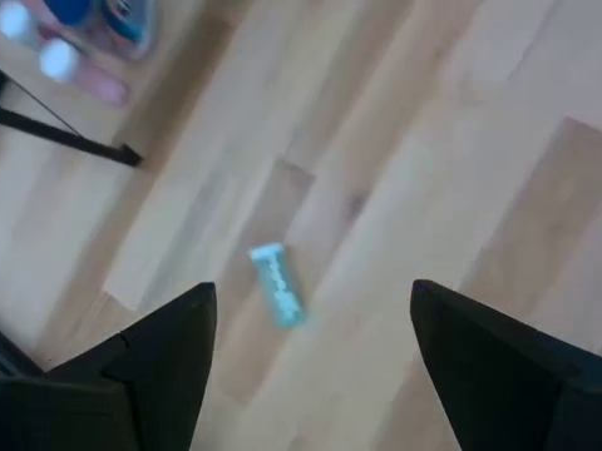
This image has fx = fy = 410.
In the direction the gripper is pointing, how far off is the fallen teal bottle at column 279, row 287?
Measured along the approach axis, the fingertips are short of the fallen teal bottle at column 279, row 287 by 18.6 cm.
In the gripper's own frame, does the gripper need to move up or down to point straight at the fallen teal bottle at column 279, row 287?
To aim directly at the fallen teal bottle at column 279, row 287, the end effector must shift, in its own frame, down.
